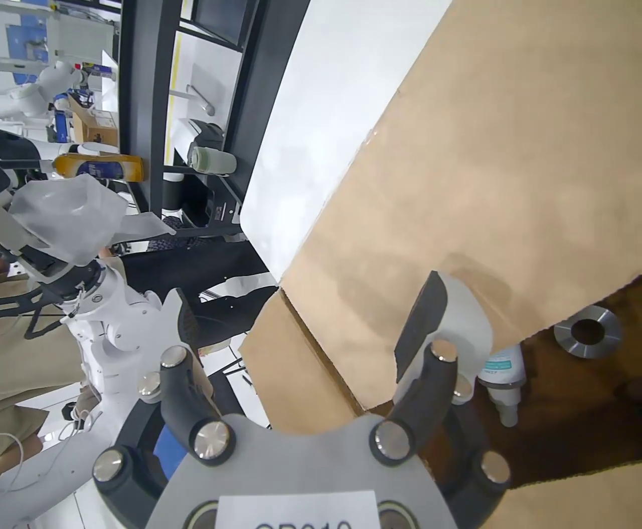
Need to know if the small bottle @ <501, 380> is further from the camera than the spot at <495, 67>.
yes
How far back from the lens is the spot at <189, 425>, in centimetres? Leave out the unit.
6.6
How far is the spot at <405, 213> from where the picture was taken, in centimetres? Leave out the unit.
12.6
Can you tell how far the spot at <59, 228> is from the camera, in centimetres? Leave out the unit.
19.7
